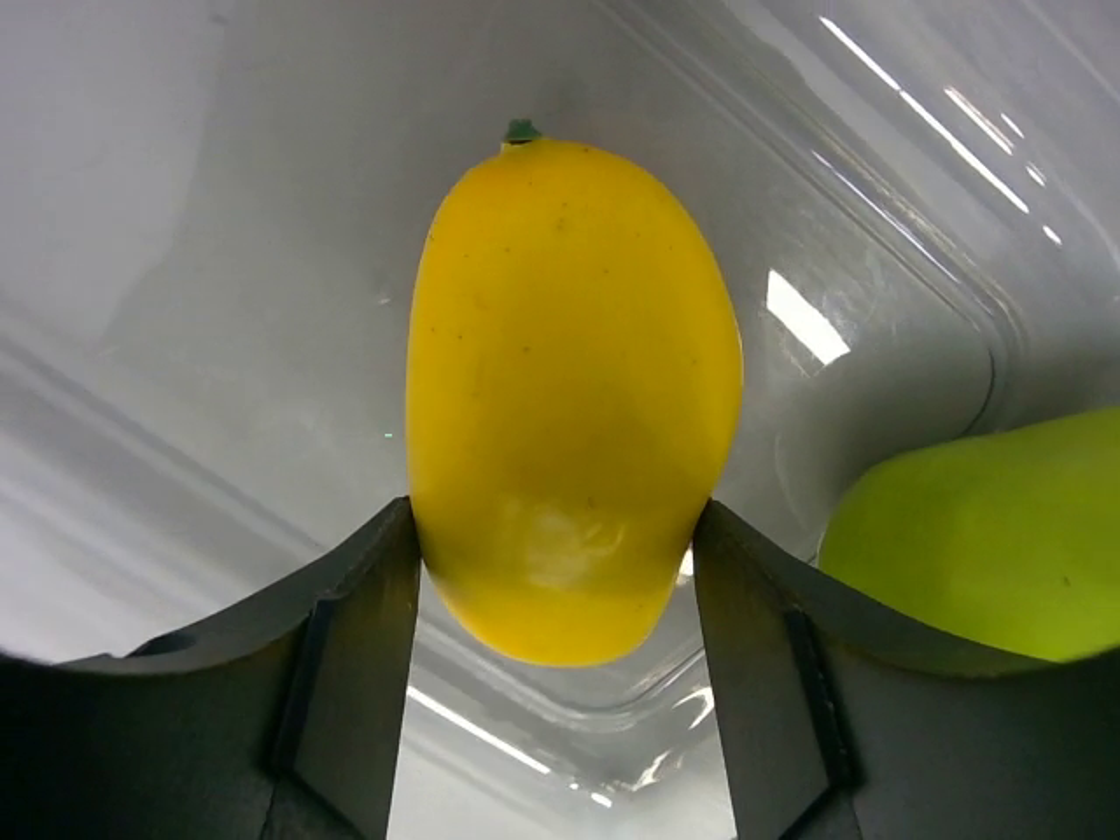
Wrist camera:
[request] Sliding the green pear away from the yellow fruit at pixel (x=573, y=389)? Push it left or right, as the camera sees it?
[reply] right
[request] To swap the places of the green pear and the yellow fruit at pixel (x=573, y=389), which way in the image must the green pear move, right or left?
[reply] left
